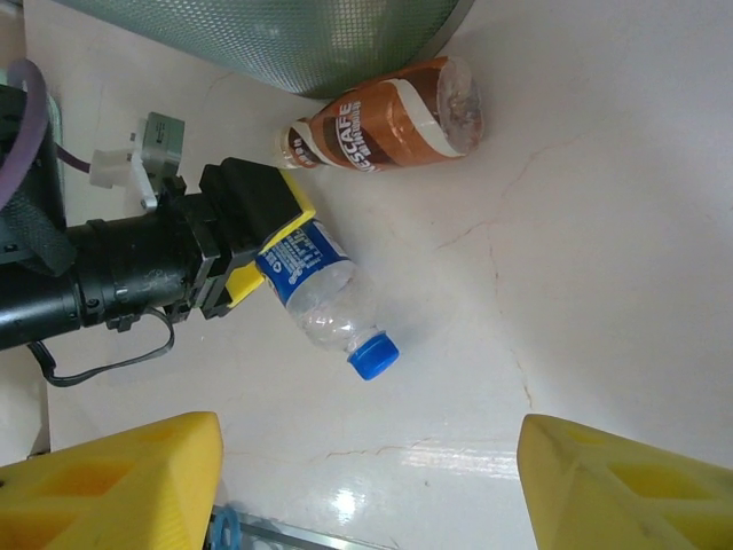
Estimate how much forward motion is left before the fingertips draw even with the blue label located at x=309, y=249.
21.4 centimeters more.
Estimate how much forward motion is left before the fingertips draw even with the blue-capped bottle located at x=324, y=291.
19.9 centimeters more.
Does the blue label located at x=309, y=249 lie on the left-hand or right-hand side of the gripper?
From what I can see, left.
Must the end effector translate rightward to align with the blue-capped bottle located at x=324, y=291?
no
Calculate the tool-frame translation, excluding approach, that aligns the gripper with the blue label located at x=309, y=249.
Shift 4.1 centimeters left and 5.1 centimeters down.
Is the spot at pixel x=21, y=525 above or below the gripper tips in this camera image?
The spot at pixel x=21, y=525 appears below the gripper tips in the camera image.
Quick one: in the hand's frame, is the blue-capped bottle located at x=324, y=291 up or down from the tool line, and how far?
You'd move 7.5 centimeters down.
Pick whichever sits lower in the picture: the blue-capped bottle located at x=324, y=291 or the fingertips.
In the picture, the fingertips appear lower than the blue-capped bottle located at x=324, y=291.
